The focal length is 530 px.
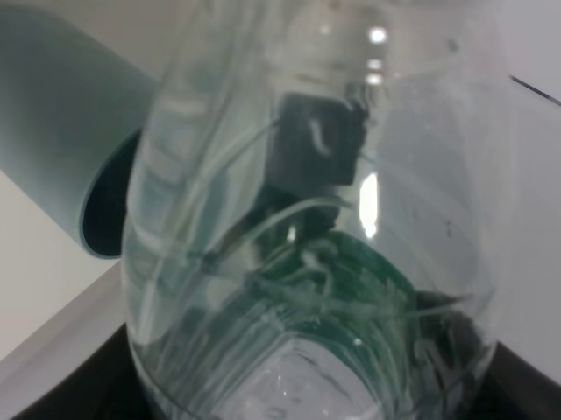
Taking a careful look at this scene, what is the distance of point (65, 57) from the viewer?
218 millimetres

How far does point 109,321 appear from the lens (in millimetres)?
489

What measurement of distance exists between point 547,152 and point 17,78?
15.27 inches

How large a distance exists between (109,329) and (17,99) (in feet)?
1.073

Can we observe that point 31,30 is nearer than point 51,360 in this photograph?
Yes

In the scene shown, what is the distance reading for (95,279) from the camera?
435mm

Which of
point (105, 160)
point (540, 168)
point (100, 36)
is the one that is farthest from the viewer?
point (540, 168)

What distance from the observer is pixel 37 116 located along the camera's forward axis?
20.7 cm

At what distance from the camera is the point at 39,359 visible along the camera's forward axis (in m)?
0.427

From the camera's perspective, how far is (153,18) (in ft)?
1.080

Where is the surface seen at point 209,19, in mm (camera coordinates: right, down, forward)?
(-48, -125, 352)

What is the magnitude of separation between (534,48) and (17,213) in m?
0.380

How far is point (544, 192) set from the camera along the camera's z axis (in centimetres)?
43.6

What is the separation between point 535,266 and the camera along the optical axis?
0.436 metres

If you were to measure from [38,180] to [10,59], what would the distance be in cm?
5.3

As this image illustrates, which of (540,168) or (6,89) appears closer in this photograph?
(6,89)

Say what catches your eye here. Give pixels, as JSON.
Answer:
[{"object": "bottle", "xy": [316, 227]}]

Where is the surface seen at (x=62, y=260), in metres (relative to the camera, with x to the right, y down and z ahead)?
(-0.157, 0.036, 0.385)
